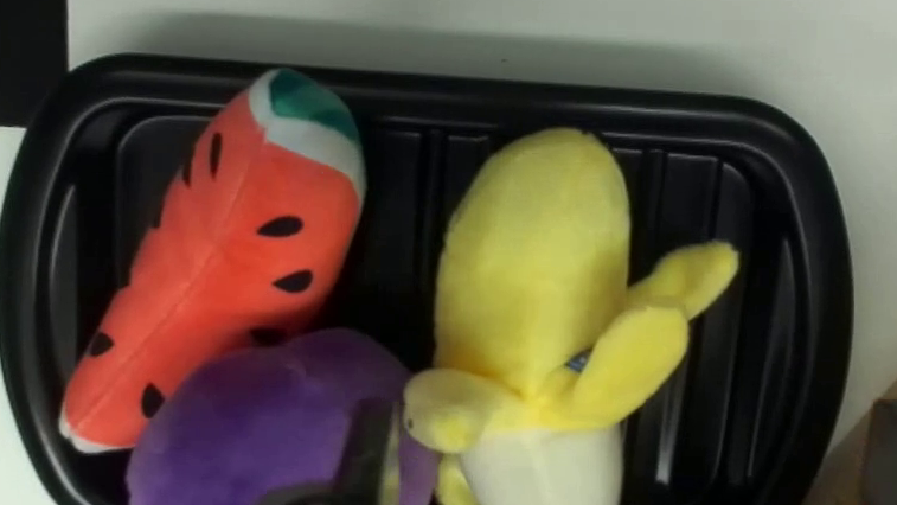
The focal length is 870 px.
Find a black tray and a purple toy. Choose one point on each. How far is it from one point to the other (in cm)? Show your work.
Black tray: at (726, 173), depth ≈ 27.4 cm
Purple toy: at (243, 436), depth ≈ 22.0 cm
Difference in the image plane ≈ 15.8 cm
Depth difference = 27.4 − 22.0 = 5.4 cm
Distance = √(difference in the image plane² + depth difference²) = √(15.8² + 5.4²) = 16.7 cm
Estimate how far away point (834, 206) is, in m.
0.250
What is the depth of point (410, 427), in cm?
22.8
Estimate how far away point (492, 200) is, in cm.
23.4
